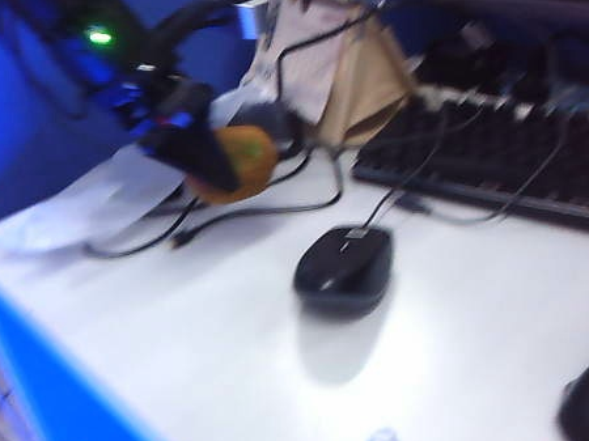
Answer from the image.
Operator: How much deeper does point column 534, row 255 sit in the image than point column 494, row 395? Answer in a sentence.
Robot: The extra depth of point column 534, row 255 over point column 494, row 395 is 0.105 m.
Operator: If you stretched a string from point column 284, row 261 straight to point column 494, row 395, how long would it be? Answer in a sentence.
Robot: The actual distance between point column 284, row 261 and point column 494, row 395 is close to 0.194 m.
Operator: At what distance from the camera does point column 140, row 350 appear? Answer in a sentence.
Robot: Seen from the camera, point column 140, row 350 lies at a depth of 0.410 m.
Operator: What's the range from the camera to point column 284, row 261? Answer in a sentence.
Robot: The range from the camera to point column 284, row 261 is 0.481 m.
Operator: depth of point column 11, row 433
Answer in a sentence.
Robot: Point column 11, row 433 has a depth from the camera of 1.285 m.
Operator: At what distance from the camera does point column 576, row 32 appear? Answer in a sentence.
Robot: From the viewpoint of this photo, point column 576, row 32 is 0.583 m away.
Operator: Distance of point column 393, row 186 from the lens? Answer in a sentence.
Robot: The distance between the lens and point column 393, row 186 is 0.553 m.
